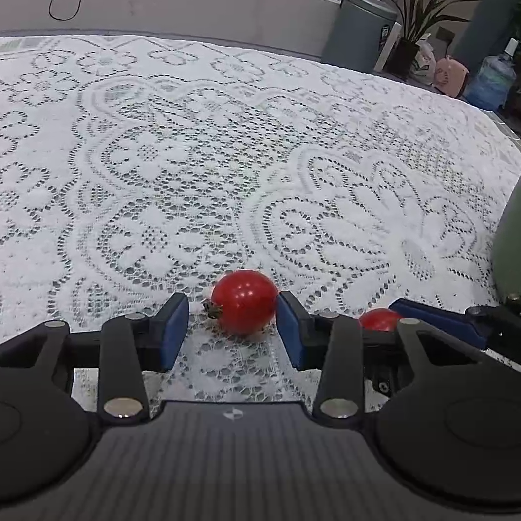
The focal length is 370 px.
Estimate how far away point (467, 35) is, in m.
1.941
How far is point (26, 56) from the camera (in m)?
0.315
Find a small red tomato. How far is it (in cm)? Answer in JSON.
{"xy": [242, 301], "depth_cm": 16.1}
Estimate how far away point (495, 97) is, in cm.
194.1
